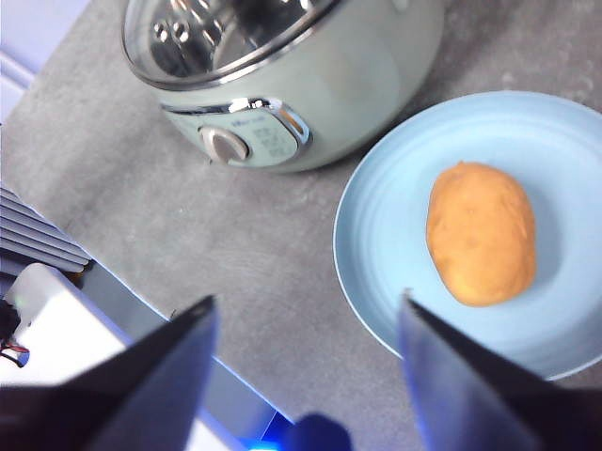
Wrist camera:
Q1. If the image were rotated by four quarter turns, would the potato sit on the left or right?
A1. Right

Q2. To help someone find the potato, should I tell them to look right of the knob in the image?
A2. Yes

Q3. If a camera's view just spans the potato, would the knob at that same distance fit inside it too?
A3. Yes

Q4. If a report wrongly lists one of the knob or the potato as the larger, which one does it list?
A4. The knob

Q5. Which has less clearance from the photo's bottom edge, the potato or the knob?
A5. The potato

